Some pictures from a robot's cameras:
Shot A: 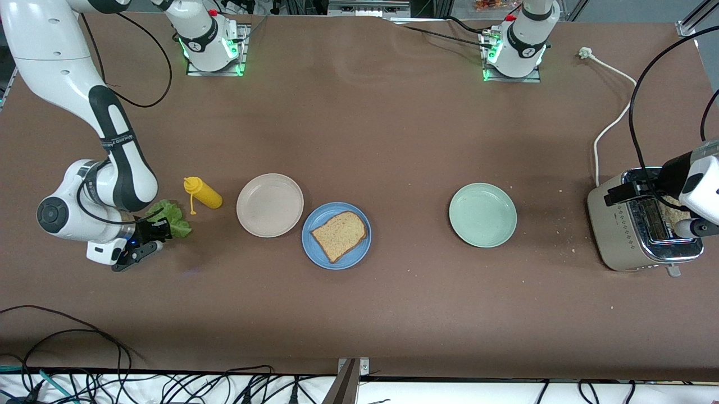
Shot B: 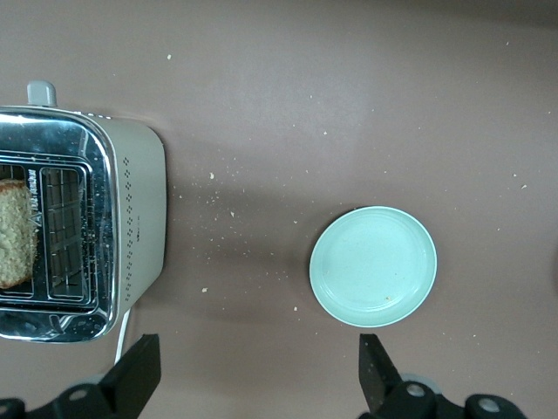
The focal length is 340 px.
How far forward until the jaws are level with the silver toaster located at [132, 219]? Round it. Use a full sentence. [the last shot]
In the gripper's forward direction, the gap from the tips to the silver toaster located at [132, 219] measures 9 in.
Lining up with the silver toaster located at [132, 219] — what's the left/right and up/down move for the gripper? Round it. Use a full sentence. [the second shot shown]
Getting the TCP in line with the silver toaster located at [132, 219] takes 6 in left and 1 in up.
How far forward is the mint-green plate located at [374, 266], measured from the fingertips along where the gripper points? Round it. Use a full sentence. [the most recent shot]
The approach depth from the fingertips to the mint-green plate located at [374, 266] is about 15 in.
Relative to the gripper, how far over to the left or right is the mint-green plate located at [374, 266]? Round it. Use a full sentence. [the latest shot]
The arm's lateral step to align the jaws with the mint-green plate located at [374, 266] is 6 in right.
